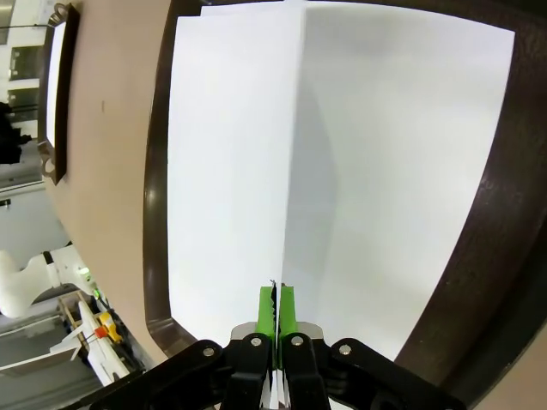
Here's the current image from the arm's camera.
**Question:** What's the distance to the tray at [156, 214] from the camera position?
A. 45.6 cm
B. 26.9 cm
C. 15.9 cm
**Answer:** B

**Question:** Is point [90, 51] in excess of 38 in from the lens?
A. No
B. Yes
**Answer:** A

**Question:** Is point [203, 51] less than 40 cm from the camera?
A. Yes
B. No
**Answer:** A

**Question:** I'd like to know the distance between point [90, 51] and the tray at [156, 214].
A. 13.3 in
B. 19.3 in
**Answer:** A

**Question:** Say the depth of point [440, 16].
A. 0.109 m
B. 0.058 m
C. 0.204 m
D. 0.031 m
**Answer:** A

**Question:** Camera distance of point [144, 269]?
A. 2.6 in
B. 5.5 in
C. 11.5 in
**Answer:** C

